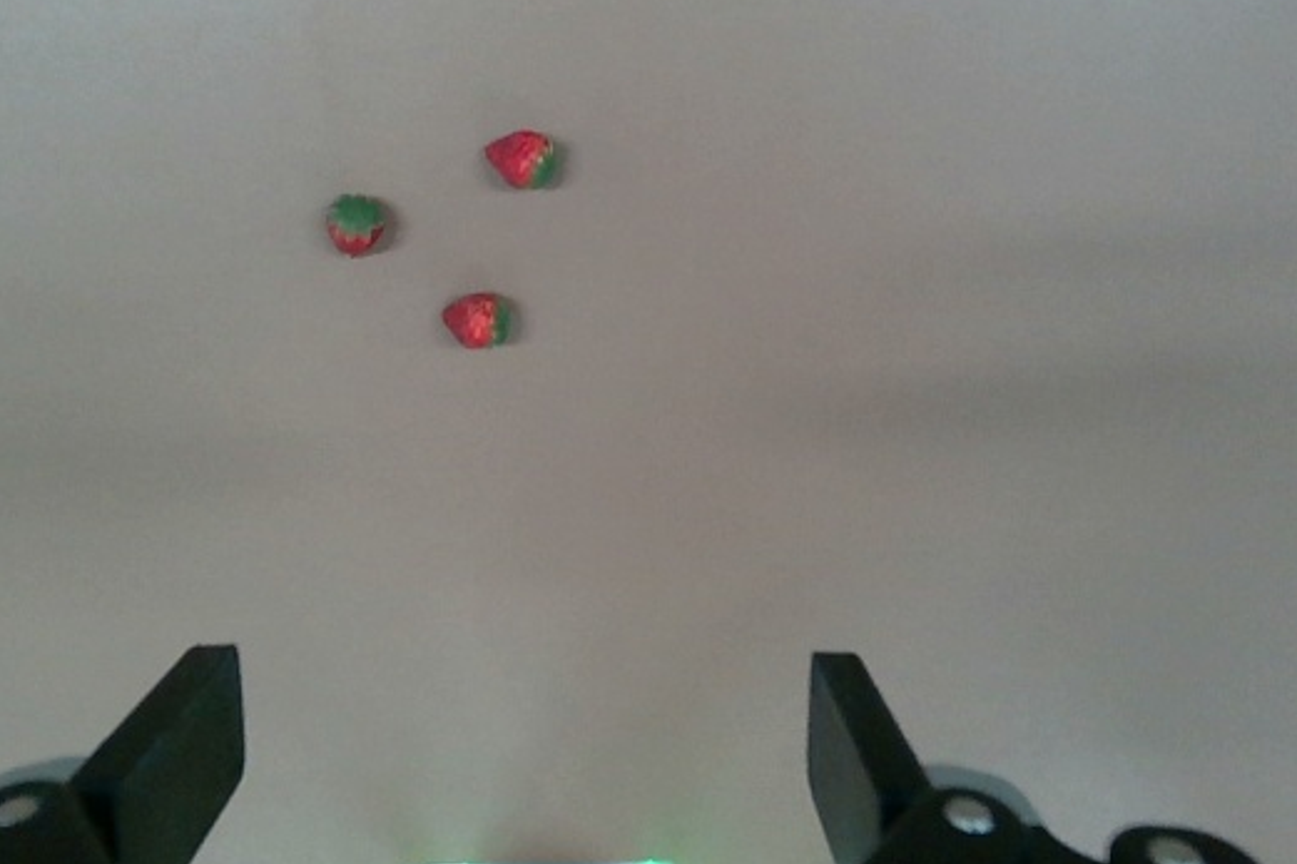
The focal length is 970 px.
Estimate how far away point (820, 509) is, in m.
0.594
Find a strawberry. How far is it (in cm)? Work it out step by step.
Pixel: (524, 155)
Edges: (511, 132), (538, 187)
Apparent size = √((538 − 511)² + (187 − 132)²) = 61 px
Physical size ≈ 3.3 cm
Depth = focal length × physical size ÷ apparent size = 970 × 3.3 ÷ 61 = 52.5 cm
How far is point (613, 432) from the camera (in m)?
0.582
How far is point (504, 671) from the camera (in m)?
0.631
